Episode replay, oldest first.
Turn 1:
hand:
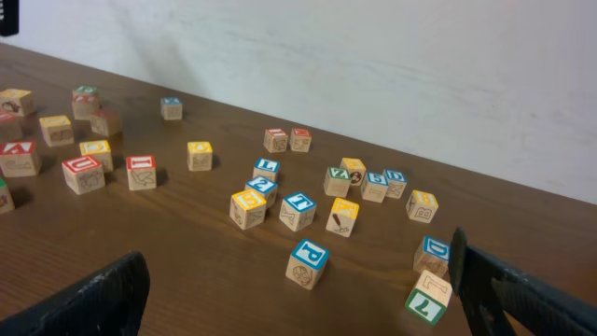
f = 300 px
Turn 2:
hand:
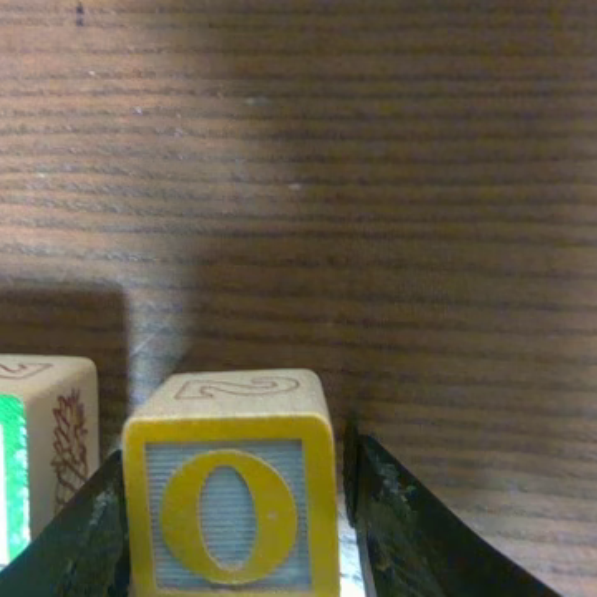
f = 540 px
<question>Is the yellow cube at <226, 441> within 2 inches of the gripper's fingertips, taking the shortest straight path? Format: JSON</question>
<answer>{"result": true}</answer>
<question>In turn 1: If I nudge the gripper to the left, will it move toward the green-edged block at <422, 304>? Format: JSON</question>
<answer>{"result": false}</answer>
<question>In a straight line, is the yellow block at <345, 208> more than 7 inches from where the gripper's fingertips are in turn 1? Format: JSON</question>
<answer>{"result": true}</answer>
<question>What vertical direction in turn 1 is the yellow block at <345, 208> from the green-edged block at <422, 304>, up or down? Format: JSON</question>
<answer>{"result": "up"}</answer>
